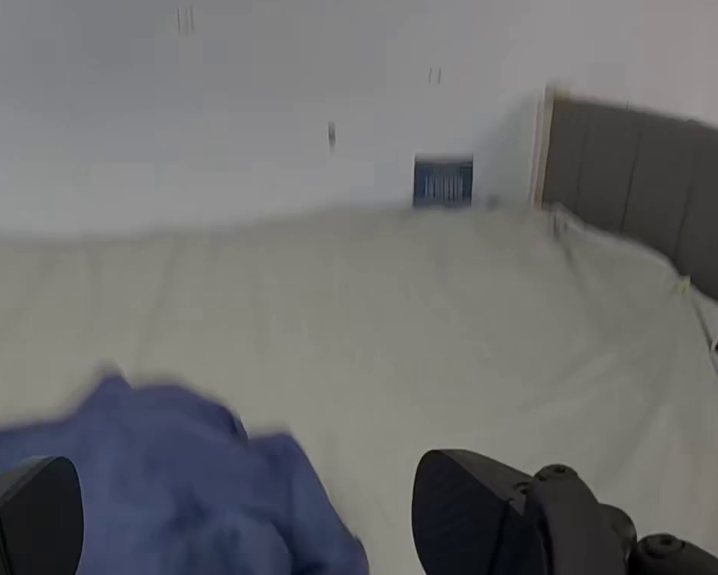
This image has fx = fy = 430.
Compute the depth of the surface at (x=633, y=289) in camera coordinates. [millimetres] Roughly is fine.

About 696 millimeters.

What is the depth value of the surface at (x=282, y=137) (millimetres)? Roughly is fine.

About 994 millimeters.

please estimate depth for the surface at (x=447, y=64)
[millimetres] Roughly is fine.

About 1026 millimeters.

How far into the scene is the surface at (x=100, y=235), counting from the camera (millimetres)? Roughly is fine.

About 928 millimeters.

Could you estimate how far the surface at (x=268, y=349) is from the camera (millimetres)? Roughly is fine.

About 525 millimeters.

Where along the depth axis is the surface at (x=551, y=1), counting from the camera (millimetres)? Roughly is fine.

About 1020 millimeters.

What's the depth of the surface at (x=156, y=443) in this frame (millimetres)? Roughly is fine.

About 327 millimeters.

